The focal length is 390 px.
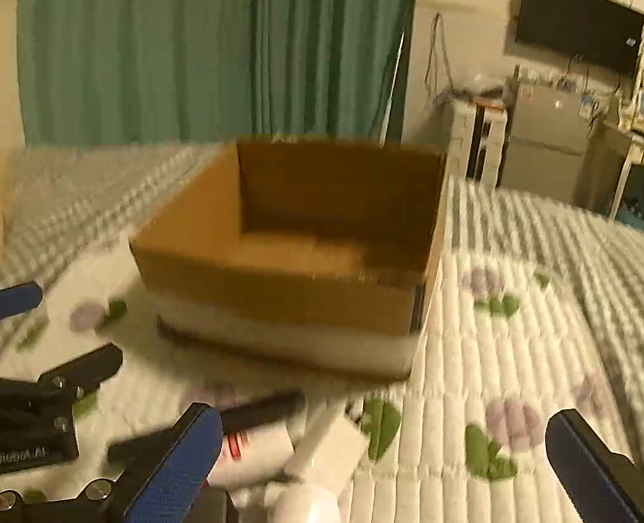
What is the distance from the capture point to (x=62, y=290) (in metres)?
0.361

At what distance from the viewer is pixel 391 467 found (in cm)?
22.8

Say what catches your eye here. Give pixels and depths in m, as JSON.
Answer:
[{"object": "grey checked sheet", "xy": [637, 288], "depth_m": 0.322}, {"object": "white box", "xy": [333, 444], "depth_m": 0.227}]

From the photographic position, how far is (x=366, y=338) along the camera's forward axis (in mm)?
252

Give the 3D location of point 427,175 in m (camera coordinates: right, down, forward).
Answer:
(0.099, -0.084, 0.361)

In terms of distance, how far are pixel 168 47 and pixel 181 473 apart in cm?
172.4

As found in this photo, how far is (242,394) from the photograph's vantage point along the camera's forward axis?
291 mm

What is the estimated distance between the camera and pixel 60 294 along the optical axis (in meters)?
0.356

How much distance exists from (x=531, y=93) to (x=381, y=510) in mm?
1844

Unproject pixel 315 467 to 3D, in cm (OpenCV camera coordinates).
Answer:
(-0.8, 12.4, 21.4)

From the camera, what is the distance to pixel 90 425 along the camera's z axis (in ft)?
0.832

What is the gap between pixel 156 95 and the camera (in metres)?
1.394

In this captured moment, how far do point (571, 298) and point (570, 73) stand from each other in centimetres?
203.4

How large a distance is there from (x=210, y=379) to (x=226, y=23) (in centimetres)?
204.4

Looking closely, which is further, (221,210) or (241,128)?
(241,128)

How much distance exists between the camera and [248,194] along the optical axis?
0.434m

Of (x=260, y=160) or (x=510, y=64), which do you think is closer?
(x=260, y=160)

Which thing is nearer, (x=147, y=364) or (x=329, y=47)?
(x=147, y=364)
